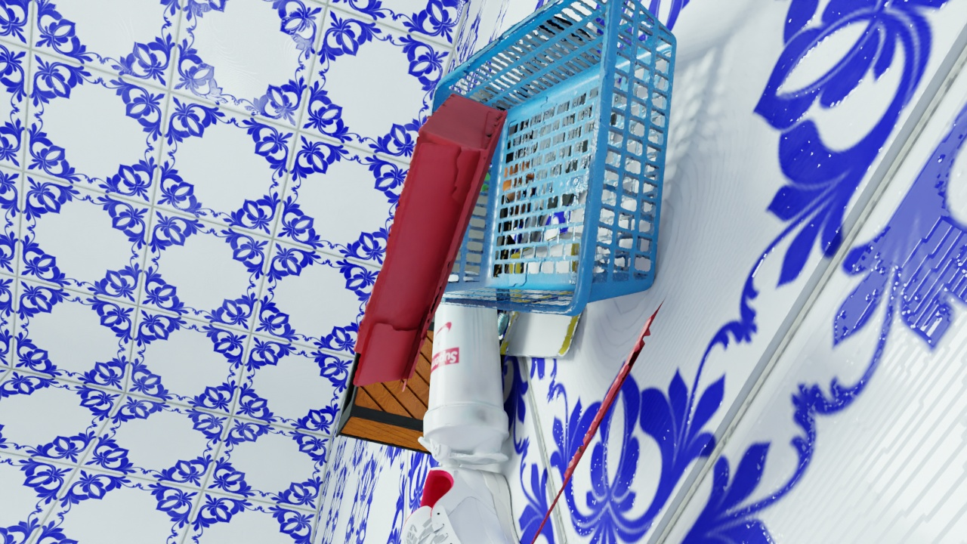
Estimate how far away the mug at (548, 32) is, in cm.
87.7
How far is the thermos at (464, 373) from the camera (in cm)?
80.3
